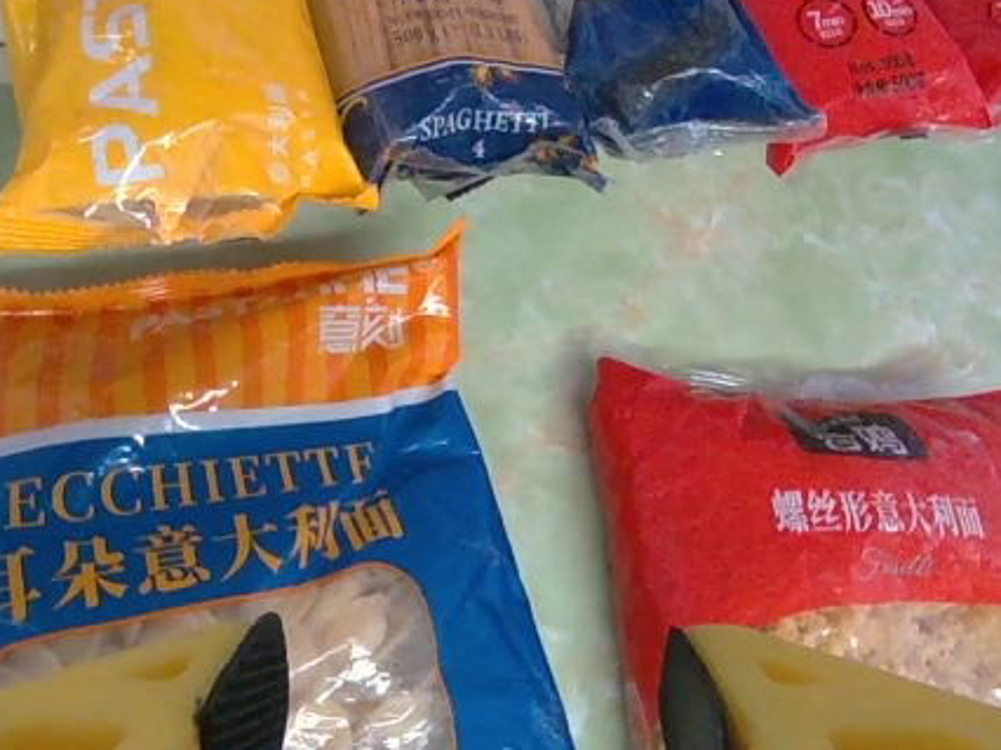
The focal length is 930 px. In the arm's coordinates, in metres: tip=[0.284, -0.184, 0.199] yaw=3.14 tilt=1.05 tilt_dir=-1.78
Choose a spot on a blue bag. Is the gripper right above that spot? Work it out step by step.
Blue bag: at (186, 563)
Spot straight below the gripper: (243, 744)
Offset right in the image ≈ -0.024 m
Offset up in the image ≈ 0.036 m
Image right, in the arm's axes = (cos(yaw), sin(yaw)) = (cos(3.14), sin(3.14)) = (-1.000, 0.002)
Image up, in the arm's axes = (-sin(yaw), cos(yaw)) = (-0.002, -1.000)
Move = offset right · image right + offset up · image up = -0.024 · (-1.000, 0.002) + 0.036 · (-0.002, -1.000) = (0.024, -0.036) m
New position = tip + move = (0.284, -0.184) + (0.024, -0.036) = (0.308, -0.220) m
Length of the move = √(0.024² + (-0.036)²) = 0.043 m
Lined up (within 0.02 m)? 0.043 ≥ 0.02, so no
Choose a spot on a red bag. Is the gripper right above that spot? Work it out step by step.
Red bag: at (842, 513)
Spot straight below the gripper: (243, 744)
Offset right in the image ≈ 0.166 m
Offset up in the image ≈ 0.067 m
Image right, in the arm's axes = (cos(yaw), sin(yaw)) = (cos(3.14), sin(3.14)) = (-1.000, 0.002)
Image up, in the arm's axes = (-sin(yaw), cos(yaw)) = (-0.002, -1.000)
Move = offset right · image right + offset up · image up = 0.166 · (-1.000, 0.002) + 0.067 · (-0.002, -1.000) = (-0.166, -0.067) m
New position = tip + move = (0.284, -0.184) + (-0.166, -0.067) = (0.118, -0.251) m
Length of the move = √((-0.166)² + (-0.067)²) = 0.179 m
Lined up (within 0.02 m)? 0.179 ≥ 0.02, so no
